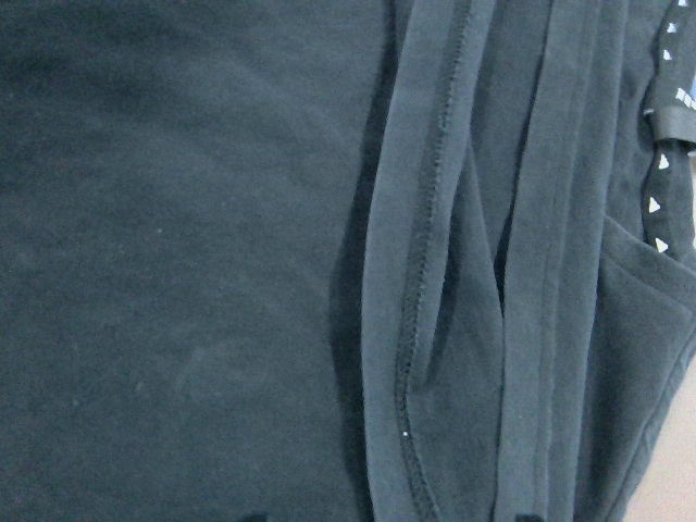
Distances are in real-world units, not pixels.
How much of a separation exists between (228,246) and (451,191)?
0.270 ft

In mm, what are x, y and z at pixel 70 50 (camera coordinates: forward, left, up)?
(165, 92, 69)

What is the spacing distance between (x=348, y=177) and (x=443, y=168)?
0.035 metres

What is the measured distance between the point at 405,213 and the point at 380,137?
0.107 ft

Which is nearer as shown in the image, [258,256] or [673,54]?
[258,256]

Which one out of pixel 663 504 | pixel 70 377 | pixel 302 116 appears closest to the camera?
pixel 70 377

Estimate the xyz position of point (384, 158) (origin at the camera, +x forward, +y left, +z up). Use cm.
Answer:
(18.2, -1.3, 3.7)

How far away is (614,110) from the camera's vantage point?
21.4 cm

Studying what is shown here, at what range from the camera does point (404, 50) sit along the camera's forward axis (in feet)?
0.630

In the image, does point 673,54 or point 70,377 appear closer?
point 70,377

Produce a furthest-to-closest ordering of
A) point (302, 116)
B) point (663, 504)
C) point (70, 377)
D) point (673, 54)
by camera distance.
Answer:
point (673, 54) > point (663, 504) > point (302, 116) > point (70, 377)

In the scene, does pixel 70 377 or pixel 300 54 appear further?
pixel 300 54

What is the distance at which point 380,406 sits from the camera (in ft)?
0.547

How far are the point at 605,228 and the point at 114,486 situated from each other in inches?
8.10

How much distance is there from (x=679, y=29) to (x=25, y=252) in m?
0.298

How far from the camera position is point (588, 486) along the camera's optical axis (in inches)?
7.52

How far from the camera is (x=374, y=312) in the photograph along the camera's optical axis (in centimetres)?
17.1

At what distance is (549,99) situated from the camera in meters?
0.210

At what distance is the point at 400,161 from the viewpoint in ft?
0.597

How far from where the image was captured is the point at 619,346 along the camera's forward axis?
0.667 ft

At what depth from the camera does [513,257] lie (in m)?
0.194

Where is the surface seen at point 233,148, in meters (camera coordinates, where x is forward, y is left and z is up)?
(0.174, 0.040, 0.038)

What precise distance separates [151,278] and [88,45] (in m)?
0.082
